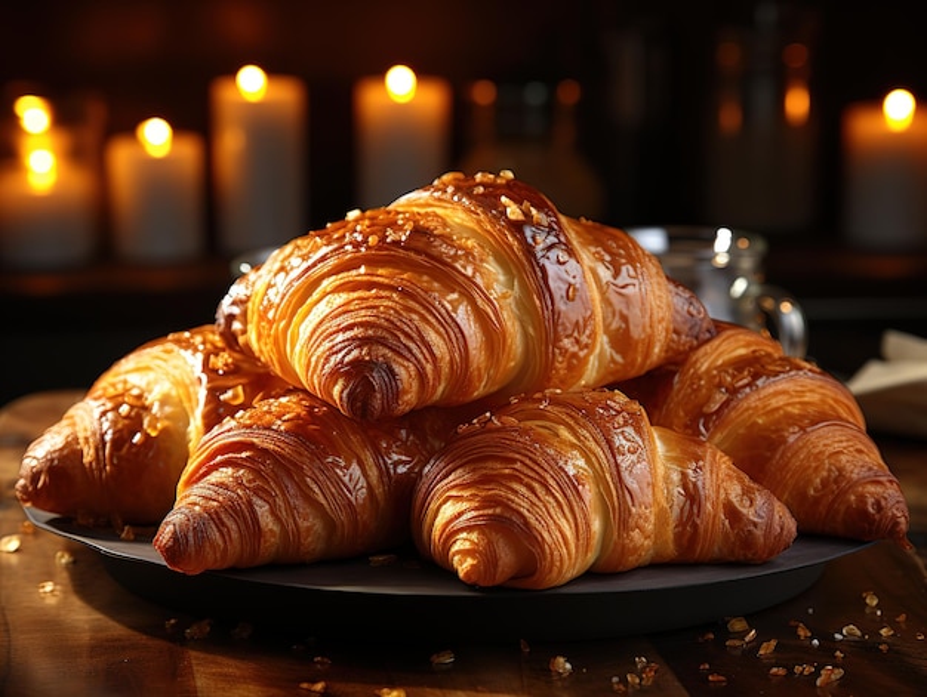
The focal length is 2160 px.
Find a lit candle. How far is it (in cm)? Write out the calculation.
Position in the image: (259, 159)
Endpoints: (255, 65), (259, 246)
Apparent size = √((259 - 255)² + (246 - 65)²) = 181 px
Physical size ≈ 12.5 cm
Distance from the camera = focal length × physical size / apparent size = 2160 × 12.5 / 181 = 149.2 cm
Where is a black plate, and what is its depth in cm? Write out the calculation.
Position in the image: (458, 603)
Endpoints: (31, 520), (867, 543)
Apparent size = √((867 - 31)² + (543 - 520)²) = 836 px
Physical size ≈ 24.3 cm
Distance from the camera = focal length × physical size / apparent size = 2160 × 24.3 / 836 = 62.8 cm
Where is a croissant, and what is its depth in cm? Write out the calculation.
Position in the image: (461, 301)
Endpoints: (216, 314), (692, 296)
Apparent size = √((692 - 216)² + (314 - 296)²) = 476 px
Physical size ≈ 15.0 cm
Distance from the camera = focal length × physical size / apparent size = 2160 × 15.0 / 476 = 68.1 cm
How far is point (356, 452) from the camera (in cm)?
65.8
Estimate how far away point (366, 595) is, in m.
0.616
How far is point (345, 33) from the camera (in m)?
1.559
